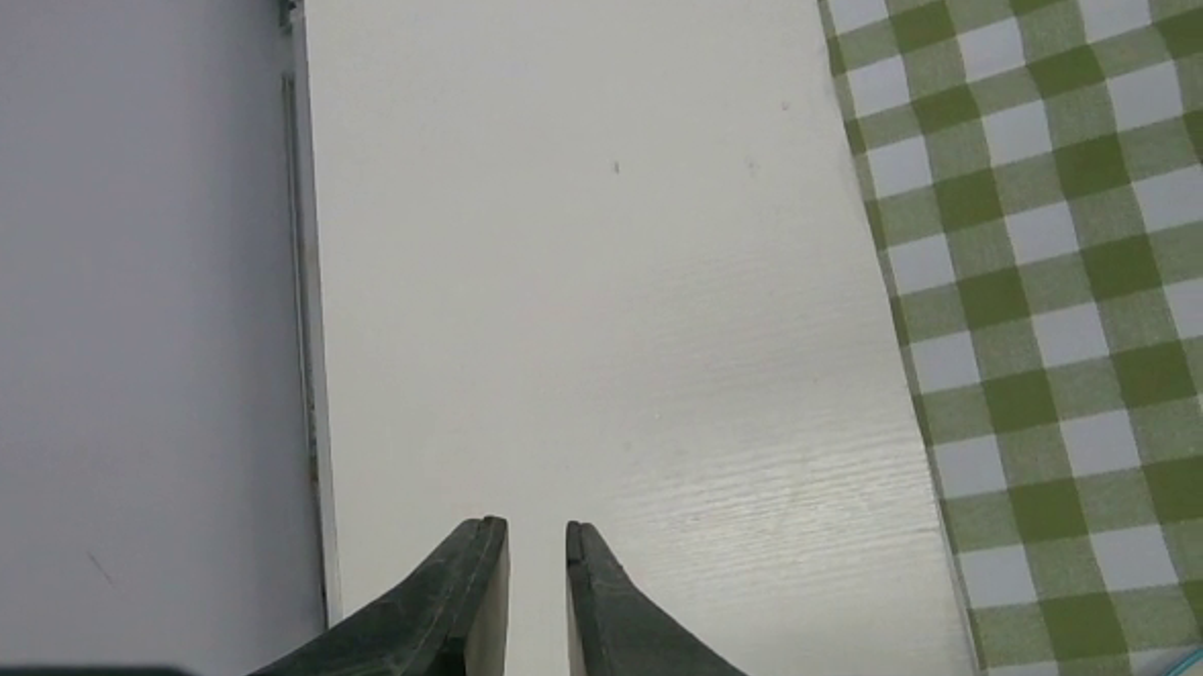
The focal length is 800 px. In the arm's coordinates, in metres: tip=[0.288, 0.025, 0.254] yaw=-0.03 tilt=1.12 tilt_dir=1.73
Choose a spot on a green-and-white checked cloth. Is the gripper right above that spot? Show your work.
Green-and-white checked cloth: pixel (1020, 84)
Going straight down, the gripper lands at: (740, 577)
Gap right in the image ~ 0.135 m
Gap up in the image ~ 0.222 m
Image right, in the arm's axes = (cos(yaw), sin(yaw)) = (cos(-0.03), sin(-0.03)) = (1.000, -0.030)
Image up, in the arm's axes = (-sin(yaw), cos(yaw)) = (0.030, 1.000)
Move = gap right * image right + gap up * image up = 0.135 * (1.000, -0.030) + 0.222 * (0.030, 1.000) = (0.142, 0.218) m
New position = tip + move = (0.288, 0.025) + (0.142, 0.218) = (0.430, 0.243) m
Distance to move = sqrt(0.142**2 + 0.218**2) = 0.260 m
Lined up (within 0.02 m)? 0.260 >= 0.02, so no
